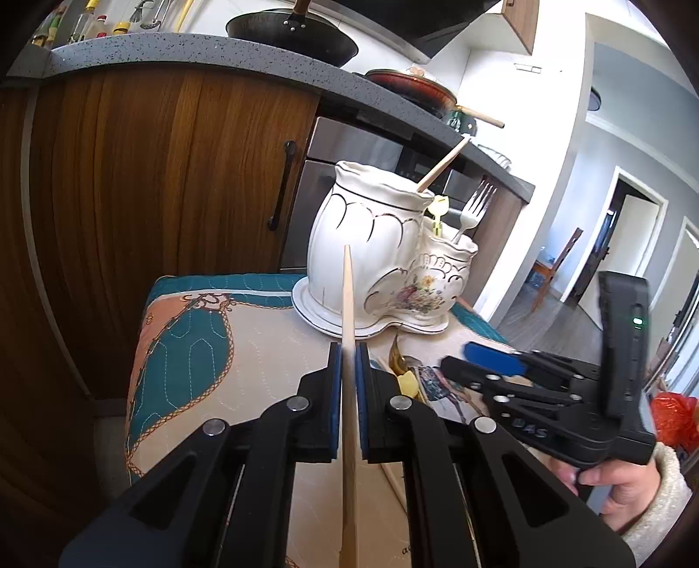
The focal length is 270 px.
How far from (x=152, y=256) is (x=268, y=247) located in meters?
0.210

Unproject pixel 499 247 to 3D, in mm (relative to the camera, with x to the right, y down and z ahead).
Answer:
(695, -177, 1068)

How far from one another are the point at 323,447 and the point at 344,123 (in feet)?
1.536

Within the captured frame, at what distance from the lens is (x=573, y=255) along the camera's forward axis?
2.560m

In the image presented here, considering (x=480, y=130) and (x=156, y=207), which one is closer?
(x=156, y=207)

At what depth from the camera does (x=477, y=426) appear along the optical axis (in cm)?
6.4

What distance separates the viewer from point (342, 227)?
19.7 centimetres

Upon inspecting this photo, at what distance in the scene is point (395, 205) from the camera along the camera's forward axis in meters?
0.186

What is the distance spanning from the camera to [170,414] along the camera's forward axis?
5.26 inches

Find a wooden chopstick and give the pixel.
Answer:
(347, 297)

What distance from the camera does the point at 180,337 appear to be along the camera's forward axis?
188mm

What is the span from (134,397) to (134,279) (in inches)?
11.83

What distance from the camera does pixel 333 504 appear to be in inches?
4.83

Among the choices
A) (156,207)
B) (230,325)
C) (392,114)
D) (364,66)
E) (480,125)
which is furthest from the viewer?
(480,125)

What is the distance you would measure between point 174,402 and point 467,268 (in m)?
0.282

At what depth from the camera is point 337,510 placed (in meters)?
0.120

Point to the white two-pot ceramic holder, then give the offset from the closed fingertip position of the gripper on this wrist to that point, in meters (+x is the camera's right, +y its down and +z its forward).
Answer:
[371, 261], offset (0.020, -0.053, 0.070)

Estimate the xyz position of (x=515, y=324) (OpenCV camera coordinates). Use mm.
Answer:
(1270, 282, 1712)

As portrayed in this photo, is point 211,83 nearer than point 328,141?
Yes
